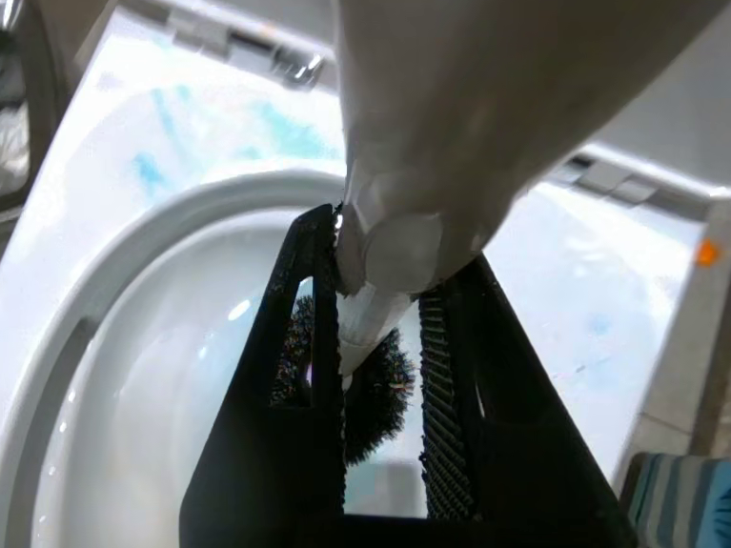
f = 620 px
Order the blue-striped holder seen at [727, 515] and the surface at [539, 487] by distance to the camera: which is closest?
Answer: surface at [539, 487]
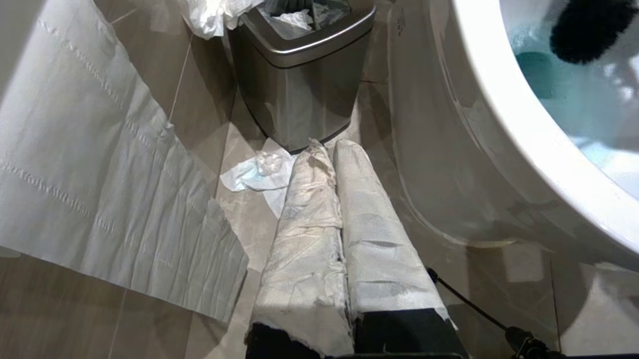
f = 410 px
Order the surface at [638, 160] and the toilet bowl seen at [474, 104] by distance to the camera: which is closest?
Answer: toilet bowl seen at [474, 104]
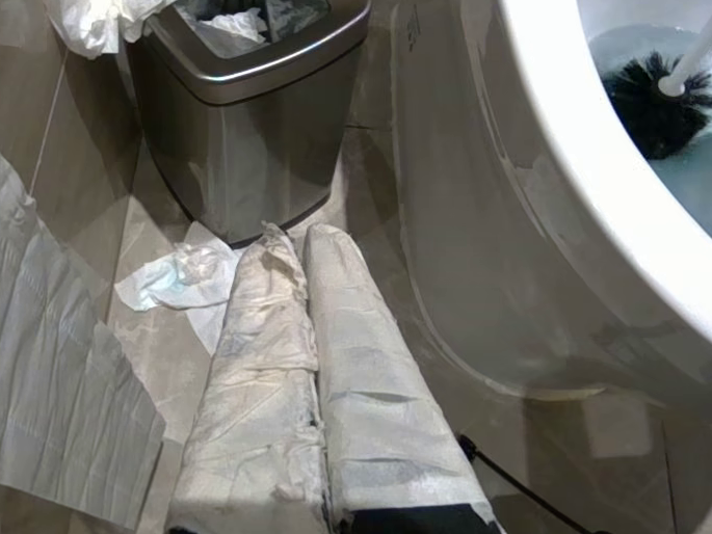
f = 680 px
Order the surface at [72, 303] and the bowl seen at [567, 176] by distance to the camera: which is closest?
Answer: surface at [72, 303]
